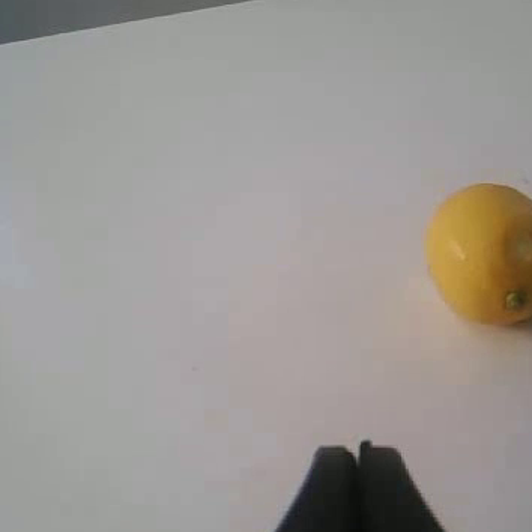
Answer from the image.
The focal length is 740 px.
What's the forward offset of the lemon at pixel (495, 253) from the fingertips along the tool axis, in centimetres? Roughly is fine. 17
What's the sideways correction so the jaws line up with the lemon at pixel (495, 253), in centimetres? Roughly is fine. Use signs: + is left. -6
